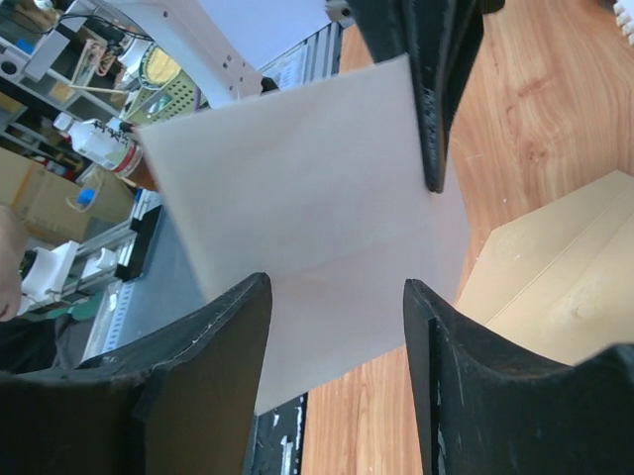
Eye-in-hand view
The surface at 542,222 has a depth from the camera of three hundred seventy-three millimetres.
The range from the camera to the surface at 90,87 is four thousand one hundred ninety-nine millimetres.
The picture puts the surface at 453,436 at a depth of seventy-five millimetres.
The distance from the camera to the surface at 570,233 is three hundred fifty-three millimetres.
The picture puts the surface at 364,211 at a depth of one hundred fifty-seven millimetres.
